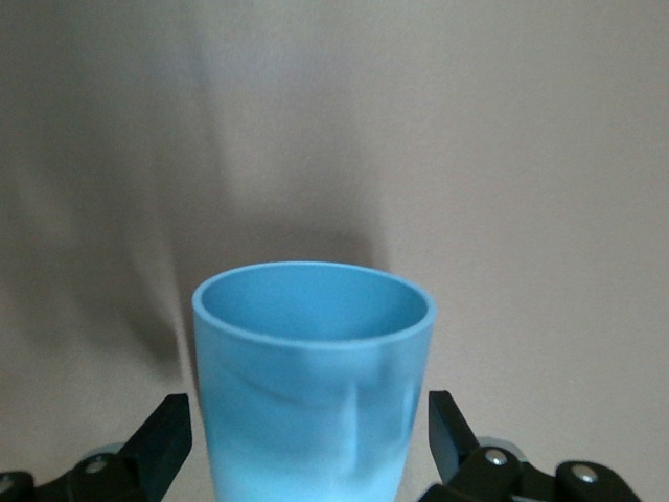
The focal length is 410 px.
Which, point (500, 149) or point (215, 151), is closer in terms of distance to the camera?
point (215, 151)

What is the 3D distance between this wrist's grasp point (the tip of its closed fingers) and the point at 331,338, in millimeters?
26

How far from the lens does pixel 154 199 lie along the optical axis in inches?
6.29

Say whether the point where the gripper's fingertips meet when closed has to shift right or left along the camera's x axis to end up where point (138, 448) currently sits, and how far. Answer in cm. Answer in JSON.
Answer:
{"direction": "left", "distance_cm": 4.6}

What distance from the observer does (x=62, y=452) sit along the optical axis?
0.167 m

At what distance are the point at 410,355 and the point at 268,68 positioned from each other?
0.400ft

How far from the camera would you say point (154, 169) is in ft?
0.519

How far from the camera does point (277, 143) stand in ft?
0.543

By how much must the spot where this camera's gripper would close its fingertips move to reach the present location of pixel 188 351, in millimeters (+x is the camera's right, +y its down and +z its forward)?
(-53, -17, 8)

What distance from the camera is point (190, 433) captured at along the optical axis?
0.149 meters

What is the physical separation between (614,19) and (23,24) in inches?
9.62

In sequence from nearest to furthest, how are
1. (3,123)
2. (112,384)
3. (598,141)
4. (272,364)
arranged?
1. (272,364)
2. (3,123)
3. (112,384)
4. (598,141)

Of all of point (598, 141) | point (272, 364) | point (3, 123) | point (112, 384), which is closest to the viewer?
point (272, 364)

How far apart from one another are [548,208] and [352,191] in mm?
97

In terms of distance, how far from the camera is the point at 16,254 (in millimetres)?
153

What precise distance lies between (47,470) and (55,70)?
160mm

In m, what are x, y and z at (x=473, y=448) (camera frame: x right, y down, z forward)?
(0.038, 0.054, 0.112)

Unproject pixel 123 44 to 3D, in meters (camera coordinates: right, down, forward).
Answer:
(-0.080, -0.078, 0.150)

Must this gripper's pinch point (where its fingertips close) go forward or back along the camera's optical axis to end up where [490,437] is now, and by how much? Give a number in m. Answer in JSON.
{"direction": "forward", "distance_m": 0.042}

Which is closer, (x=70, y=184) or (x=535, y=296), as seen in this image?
(x=70, y=184)

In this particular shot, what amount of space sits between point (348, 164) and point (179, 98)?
0.072m

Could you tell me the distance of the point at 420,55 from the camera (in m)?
0.171

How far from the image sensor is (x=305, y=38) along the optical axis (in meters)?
0.162

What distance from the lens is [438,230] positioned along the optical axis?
18.5 cm

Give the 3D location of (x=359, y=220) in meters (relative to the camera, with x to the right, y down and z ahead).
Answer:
(0.010, -0.014, 0.177)

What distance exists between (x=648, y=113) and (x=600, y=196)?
46 mm
